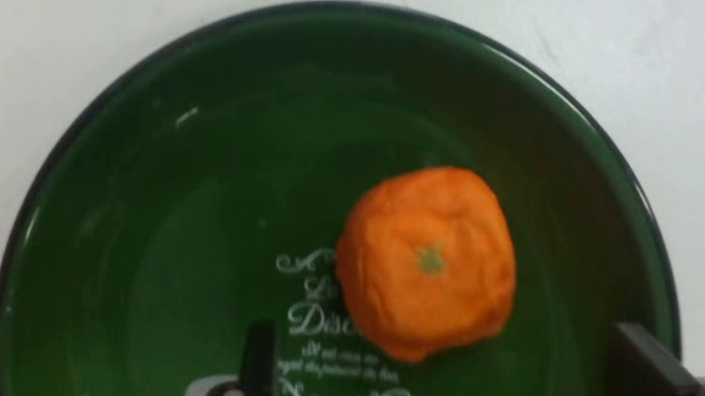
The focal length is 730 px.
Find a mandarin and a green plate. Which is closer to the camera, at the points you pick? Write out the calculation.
Mandarin: pixel (429, 263), depth ≈ 23.1 cm
Green plate: pixel (169, 245), depth ≈ 27.1 cm
Depths: 23.1 < 27.1
Answer: mandarin
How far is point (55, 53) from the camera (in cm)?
28.9
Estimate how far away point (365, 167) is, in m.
0.275
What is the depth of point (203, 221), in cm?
27.3
